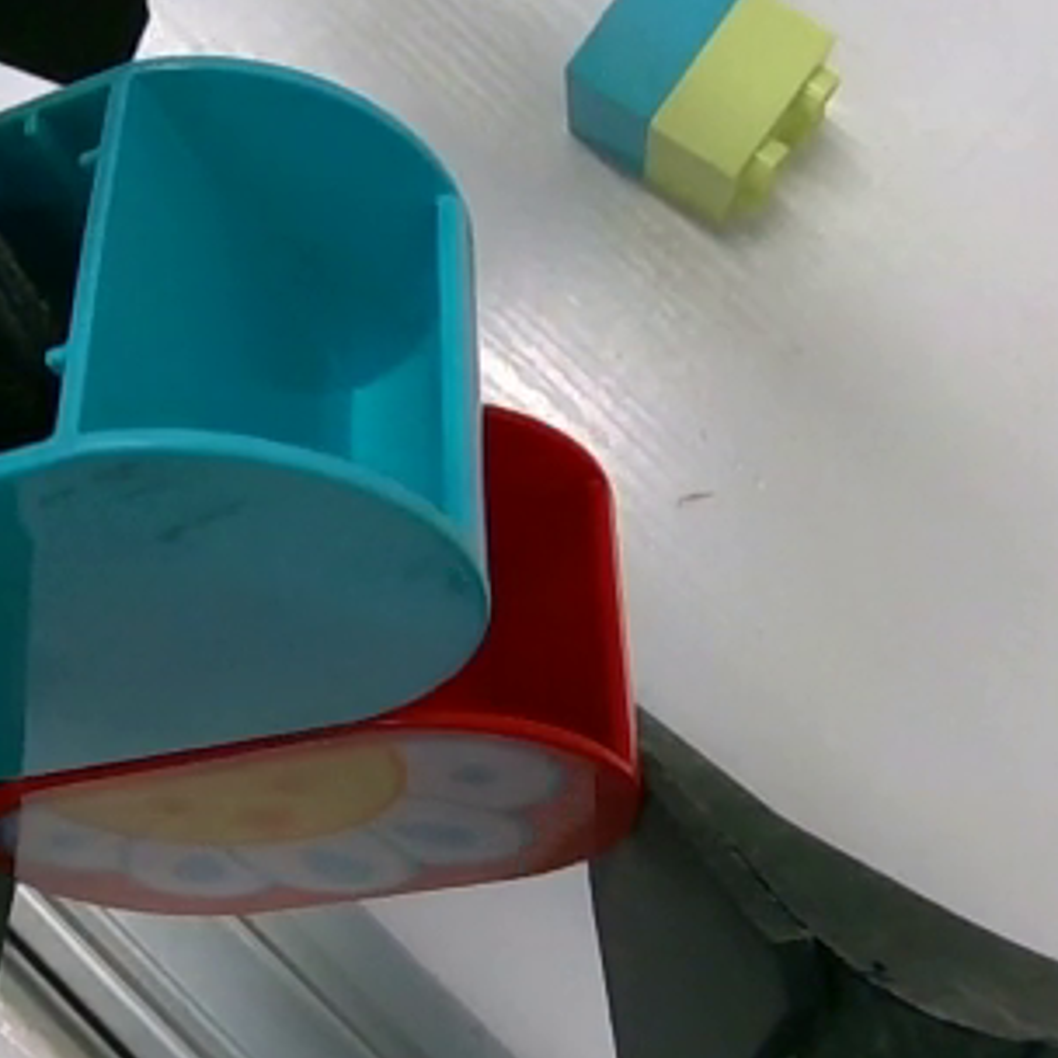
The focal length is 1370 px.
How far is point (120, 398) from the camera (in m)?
0.080
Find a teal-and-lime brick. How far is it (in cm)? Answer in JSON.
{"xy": [697, 78], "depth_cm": 25.0}
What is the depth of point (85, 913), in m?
0.308
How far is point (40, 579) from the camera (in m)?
0.084
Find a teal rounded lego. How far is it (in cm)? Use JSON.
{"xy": [234, 551], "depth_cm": 8.2}
